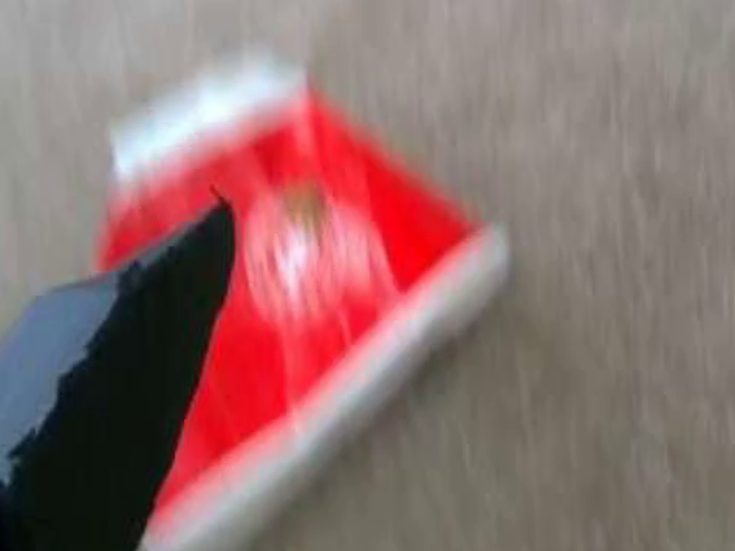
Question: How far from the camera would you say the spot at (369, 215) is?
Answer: Around 11.5 inches.

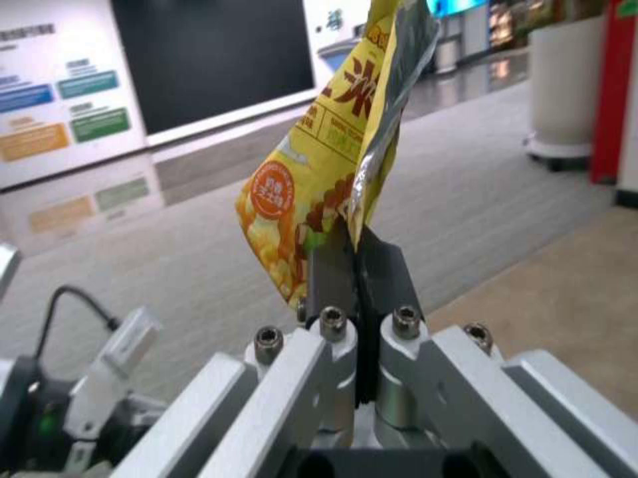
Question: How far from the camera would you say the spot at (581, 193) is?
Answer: Around 50.7 inches.

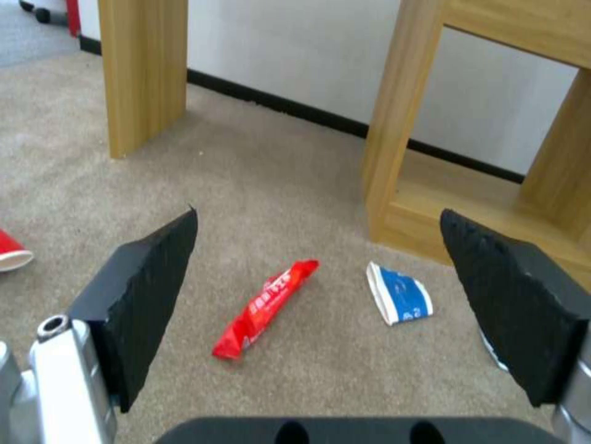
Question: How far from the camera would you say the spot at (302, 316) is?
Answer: Around 21.2 inches.

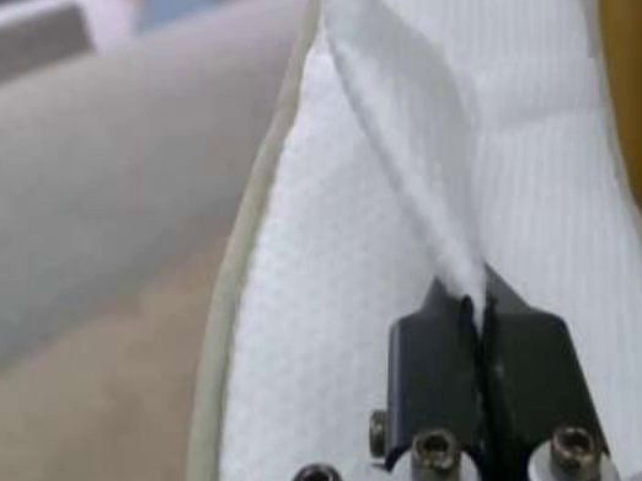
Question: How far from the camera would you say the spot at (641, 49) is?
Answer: Around 27.5 inches.

